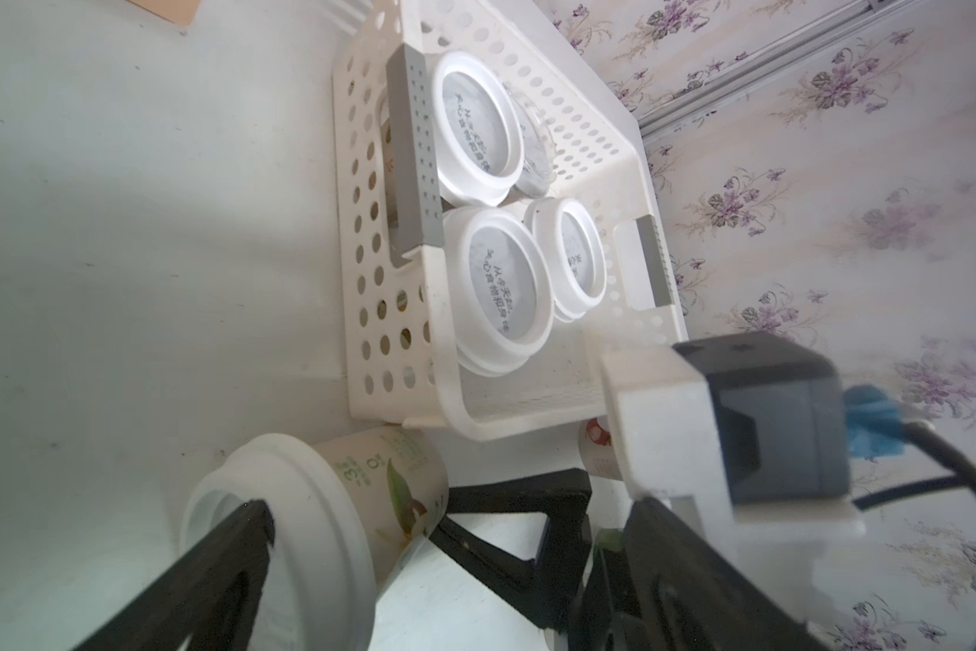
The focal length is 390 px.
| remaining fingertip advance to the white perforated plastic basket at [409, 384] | 6.3cm. |
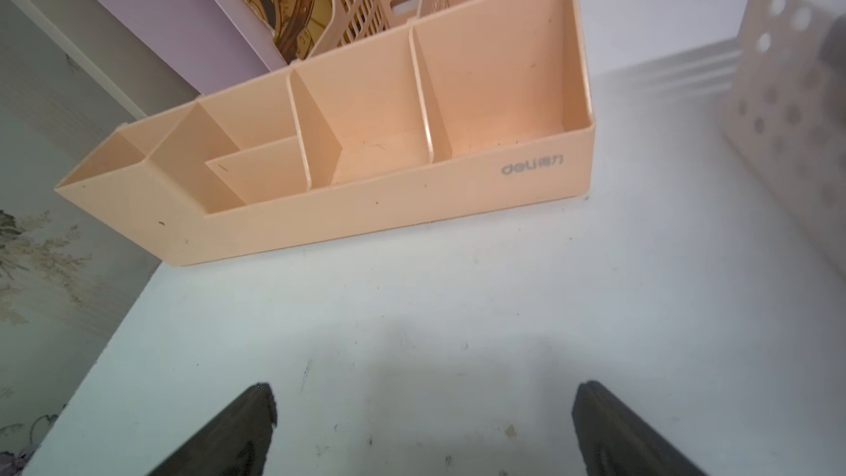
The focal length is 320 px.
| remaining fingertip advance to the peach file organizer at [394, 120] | 16.1cm. |
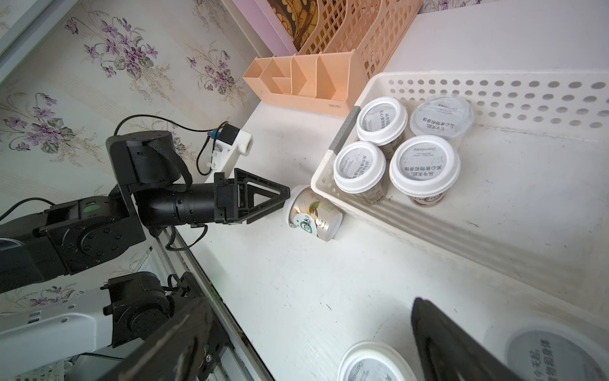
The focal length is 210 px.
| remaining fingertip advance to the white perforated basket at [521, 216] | 14.3cm. |
